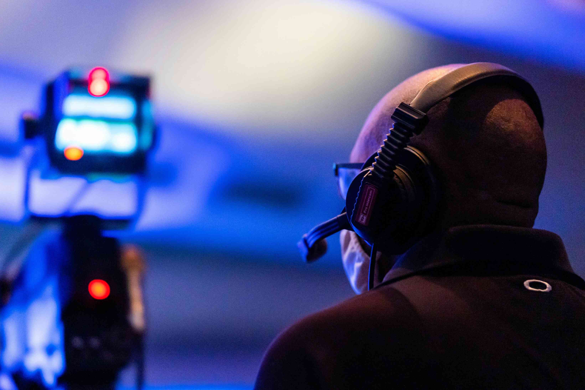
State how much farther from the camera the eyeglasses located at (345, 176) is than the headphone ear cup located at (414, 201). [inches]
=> 6.3 inches
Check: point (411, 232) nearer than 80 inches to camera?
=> yes
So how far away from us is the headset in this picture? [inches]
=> 31.5 inches
